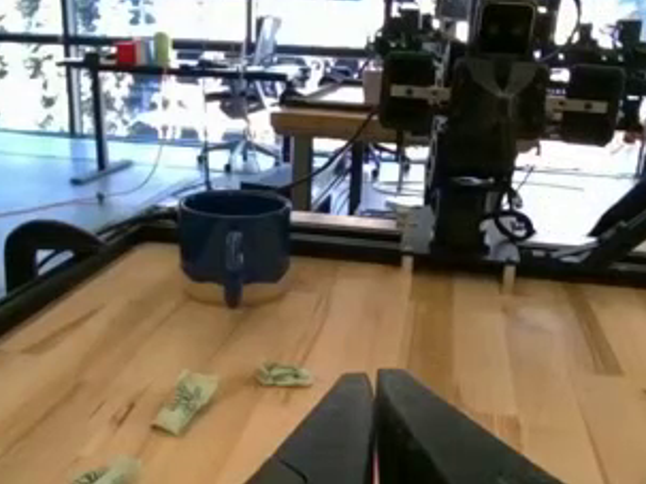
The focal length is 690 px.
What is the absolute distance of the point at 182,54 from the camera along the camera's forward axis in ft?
15.258

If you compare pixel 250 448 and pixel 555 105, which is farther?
pixel 555 105

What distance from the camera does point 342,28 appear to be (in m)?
4.432

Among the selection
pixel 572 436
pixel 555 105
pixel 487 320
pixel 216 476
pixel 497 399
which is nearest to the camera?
pixel 216 476

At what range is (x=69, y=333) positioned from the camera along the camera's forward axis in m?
0.563

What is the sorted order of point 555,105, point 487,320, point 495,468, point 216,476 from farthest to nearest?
1. point 487,320
2. point 555,105
3. point 216,476
4. point 495,468

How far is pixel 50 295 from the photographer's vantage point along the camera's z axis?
2.053ft

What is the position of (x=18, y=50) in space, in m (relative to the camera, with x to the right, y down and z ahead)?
(-2.094, -1.311, 4.779)

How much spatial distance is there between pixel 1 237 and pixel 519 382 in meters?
3.621

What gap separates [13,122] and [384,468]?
5.390 meters

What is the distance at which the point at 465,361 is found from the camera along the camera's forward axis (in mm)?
547

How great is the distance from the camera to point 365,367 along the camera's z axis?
1.728ft

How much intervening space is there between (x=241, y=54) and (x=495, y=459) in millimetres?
4687

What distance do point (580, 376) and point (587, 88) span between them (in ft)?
0.745

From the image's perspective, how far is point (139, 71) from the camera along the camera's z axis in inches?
176.18

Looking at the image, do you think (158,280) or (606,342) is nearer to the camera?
(606,342)

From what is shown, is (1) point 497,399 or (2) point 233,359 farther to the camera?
(2) point 233,359

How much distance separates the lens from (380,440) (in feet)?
0.283

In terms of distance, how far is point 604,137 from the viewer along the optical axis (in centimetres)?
55.7

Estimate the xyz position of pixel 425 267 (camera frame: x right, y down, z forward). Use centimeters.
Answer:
(11.2, 2.9, 76.2)

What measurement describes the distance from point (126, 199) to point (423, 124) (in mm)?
3711

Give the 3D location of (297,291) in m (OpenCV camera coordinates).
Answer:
(-0.025, 0.049, 0.679)

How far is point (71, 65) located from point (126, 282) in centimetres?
436.9
